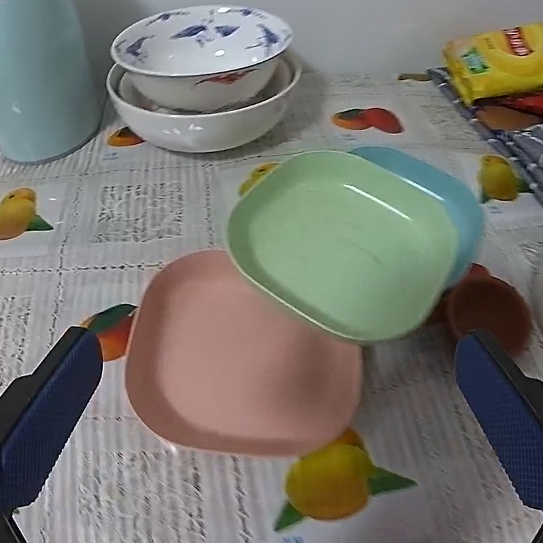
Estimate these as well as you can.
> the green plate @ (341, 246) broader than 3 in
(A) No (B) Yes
(B)
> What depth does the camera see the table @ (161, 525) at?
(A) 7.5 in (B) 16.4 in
(A)
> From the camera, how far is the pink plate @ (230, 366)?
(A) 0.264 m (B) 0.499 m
(A)
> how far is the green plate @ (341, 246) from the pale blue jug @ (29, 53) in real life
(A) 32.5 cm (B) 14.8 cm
(A)
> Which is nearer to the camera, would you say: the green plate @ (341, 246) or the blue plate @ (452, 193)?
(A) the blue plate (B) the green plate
(B)
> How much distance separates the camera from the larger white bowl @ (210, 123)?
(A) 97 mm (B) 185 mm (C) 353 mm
(C)
